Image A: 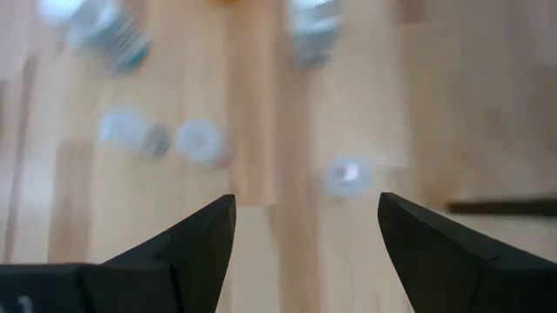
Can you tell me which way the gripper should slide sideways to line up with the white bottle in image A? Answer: left
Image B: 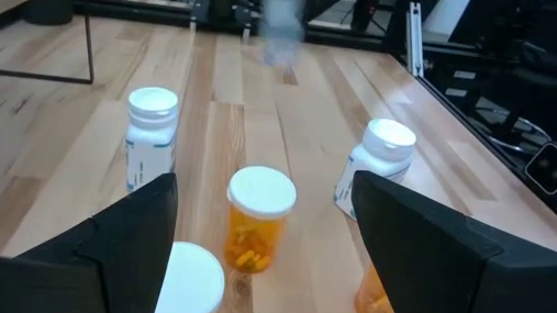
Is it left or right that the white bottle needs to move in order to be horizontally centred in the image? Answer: right
